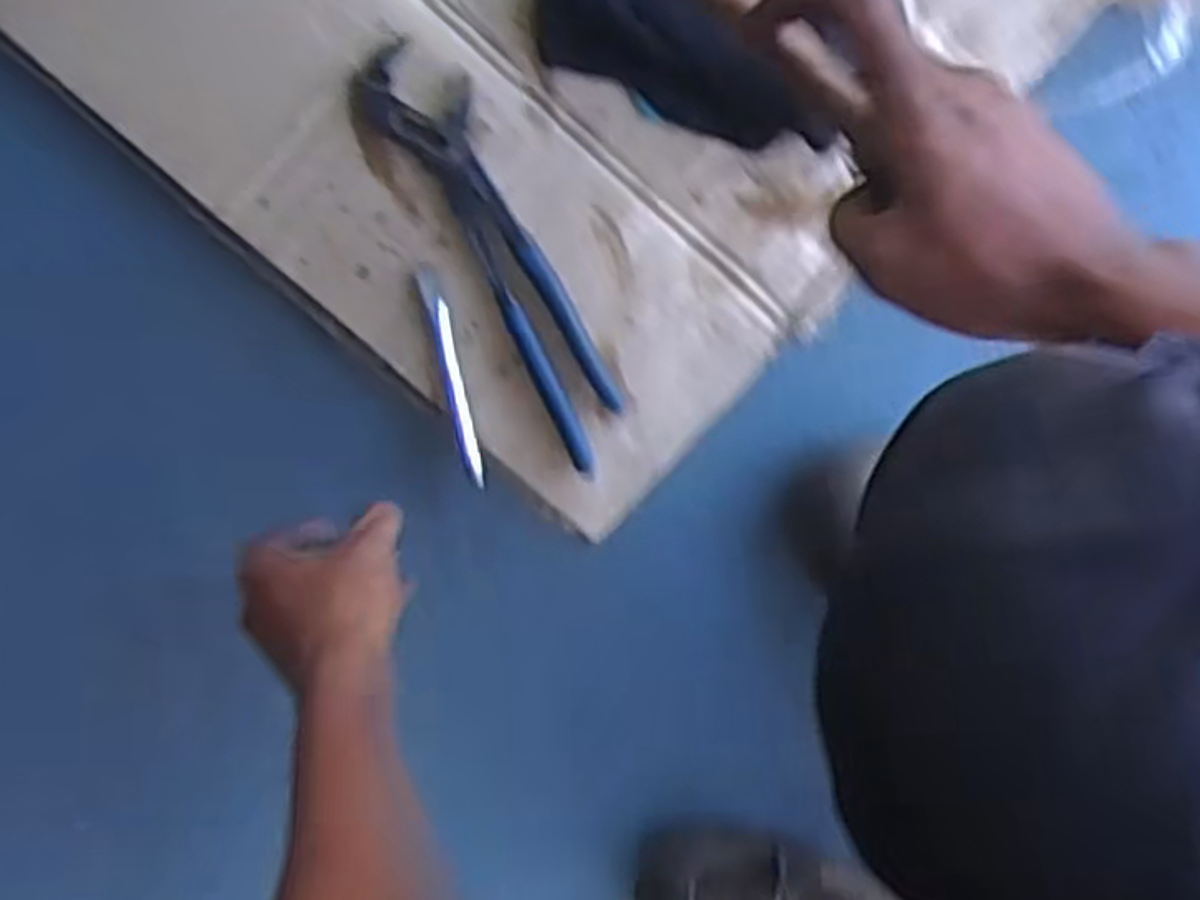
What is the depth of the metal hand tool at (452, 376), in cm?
67.1
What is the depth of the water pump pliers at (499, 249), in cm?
65.9
